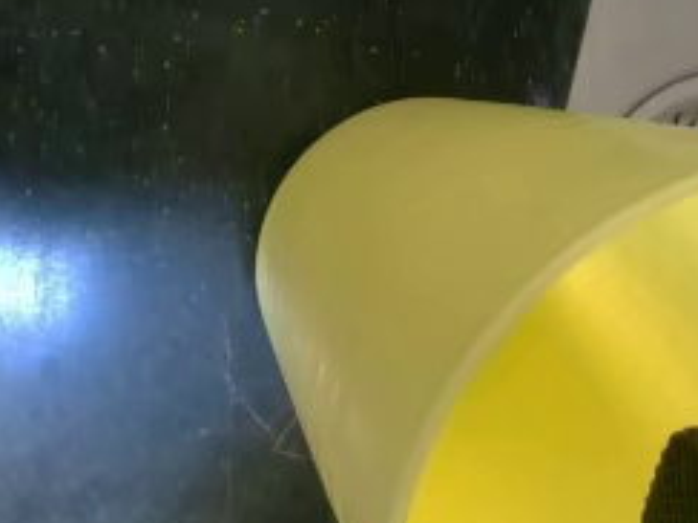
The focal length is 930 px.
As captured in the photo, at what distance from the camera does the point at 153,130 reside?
163 millimetres

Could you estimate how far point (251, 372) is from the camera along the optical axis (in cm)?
18.6

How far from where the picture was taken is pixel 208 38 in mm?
162

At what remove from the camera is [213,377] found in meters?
0.183

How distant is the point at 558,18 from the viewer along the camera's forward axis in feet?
0.619

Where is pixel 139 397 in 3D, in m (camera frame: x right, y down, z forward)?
(-0.041, 0.026, 0.178)

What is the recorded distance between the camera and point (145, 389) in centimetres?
17.8

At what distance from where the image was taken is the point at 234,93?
16.7cm

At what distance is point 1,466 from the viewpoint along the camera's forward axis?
17.1 centimetres
